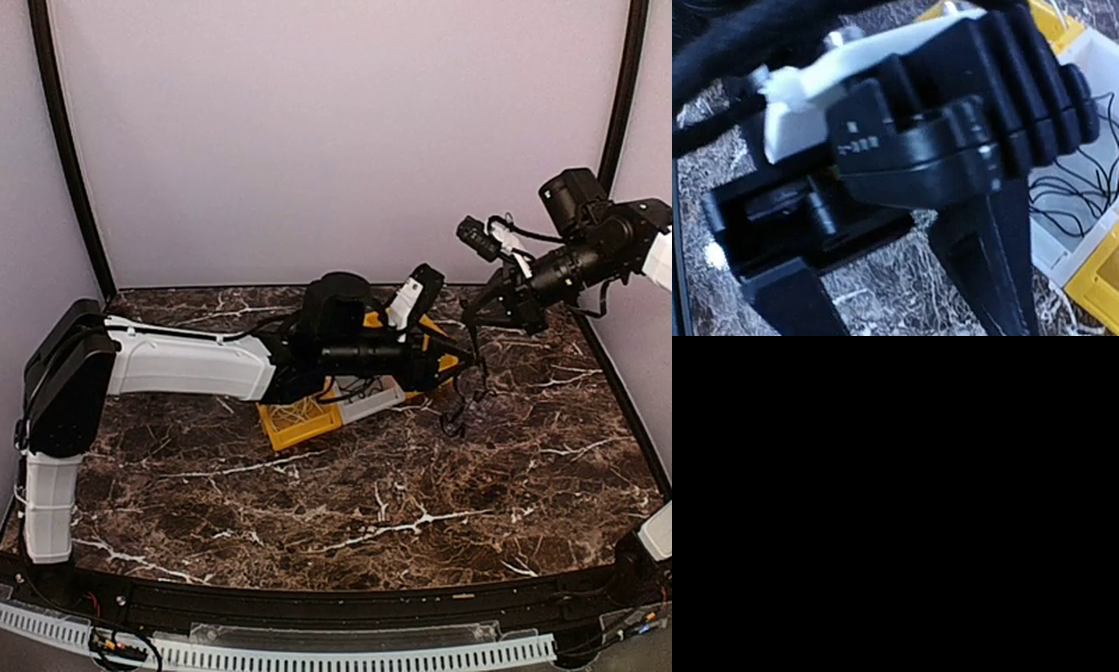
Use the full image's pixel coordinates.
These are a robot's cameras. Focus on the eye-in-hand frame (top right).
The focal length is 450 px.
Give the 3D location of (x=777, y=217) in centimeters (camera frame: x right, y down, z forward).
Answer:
(-3.6, 1.5, 13.5)

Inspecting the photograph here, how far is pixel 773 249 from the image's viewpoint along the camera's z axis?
13.6 cm

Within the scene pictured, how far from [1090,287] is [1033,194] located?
0.11m

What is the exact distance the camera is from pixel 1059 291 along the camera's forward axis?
0.34 meters

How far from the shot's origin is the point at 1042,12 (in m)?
0.38

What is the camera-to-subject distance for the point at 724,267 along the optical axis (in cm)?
41.1

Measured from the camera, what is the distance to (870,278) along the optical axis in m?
0.38

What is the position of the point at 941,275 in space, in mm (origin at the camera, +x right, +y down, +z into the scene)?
(38, 89, 369)

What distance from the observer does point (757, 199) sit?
5.21 inches

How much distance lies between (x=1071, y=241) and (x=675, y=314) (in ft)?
1.24

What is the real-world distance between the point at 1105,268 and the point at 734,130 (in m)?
0.40

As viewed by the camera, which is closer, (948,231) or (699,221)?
(948,231)

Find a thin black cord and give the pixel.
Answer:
(1078, 187)

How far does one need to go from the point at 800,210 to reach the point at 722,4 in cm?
6.9

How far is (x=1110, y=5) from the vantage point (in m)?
0.46

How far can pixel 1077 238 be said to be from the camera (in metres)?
0.36

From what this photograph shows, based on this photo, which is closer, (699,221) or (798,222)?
(798,222)

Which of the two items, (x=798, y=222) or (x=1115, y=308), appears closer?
(x=798, y=222)
